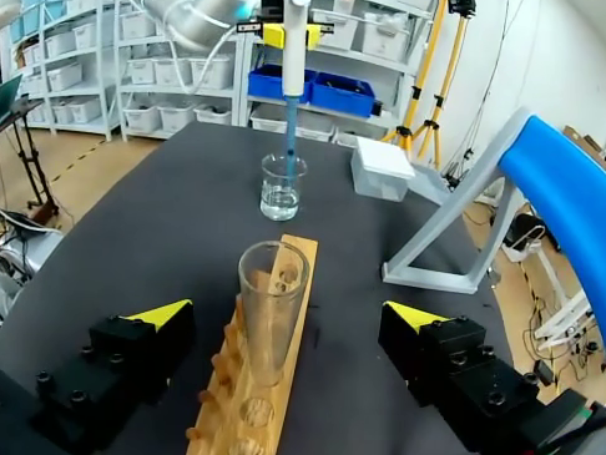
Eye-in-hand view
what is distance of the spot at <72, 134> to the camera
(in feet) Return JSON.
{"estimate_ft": 6.6}

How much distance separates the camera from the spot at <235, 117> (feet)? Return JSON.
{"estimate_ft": 5.8}

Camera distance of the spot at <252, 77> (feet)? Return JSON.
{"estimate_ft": 4.9}

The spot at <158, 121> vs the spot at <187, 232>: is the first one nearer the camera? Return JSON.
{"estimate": false}

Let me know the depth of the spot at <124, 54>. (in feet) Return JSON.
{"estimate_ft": 5.5}

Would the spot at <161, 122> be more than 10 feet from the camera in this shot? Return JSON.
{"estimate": false}

